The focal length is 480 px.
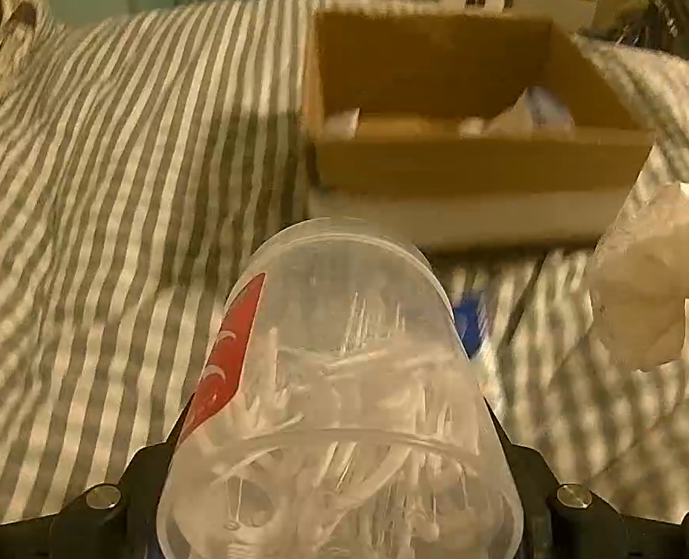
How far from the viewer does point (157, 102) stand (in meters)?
0.424

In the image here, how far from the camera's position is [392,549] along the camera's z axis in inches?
2.88

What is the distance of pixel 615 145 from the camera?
248 millimetres

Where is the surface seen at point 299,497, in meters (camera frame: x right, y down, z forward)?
(-0.007, 0.035, 0.072)

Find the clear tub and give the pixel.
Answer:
(340,442)

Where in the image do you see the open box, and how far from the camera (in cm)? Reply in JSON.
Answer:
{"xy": [481, 168], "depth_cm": 25.9}

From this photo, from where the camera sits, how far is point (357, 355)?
89mm

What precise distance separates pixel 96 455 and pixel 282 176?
24.7cm

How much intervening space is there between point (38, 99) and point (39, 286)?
26.4 centimetres

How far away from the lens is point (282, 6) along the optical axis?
0.582 meters

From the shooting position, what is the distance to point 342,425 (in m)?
0.074

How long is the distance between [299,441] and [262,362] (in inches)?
0.80

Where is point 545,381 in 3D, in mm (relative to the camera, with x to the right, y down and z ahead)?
(121, 62, 269)

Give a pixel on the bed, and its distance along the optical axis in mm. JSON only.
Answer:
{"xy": [58, 215], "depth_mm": 336}

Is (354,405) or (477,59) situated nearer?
(354,405)

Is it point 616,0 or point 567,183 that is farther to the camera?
point 616,0

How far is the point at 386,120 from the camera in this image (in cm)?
42.2

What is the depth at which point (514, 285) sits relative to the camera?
307 mm

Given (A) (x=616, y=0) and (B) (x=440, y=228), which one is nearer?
(B) (x=440, y=228)

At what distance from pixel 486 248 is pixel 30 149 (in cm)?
39.7
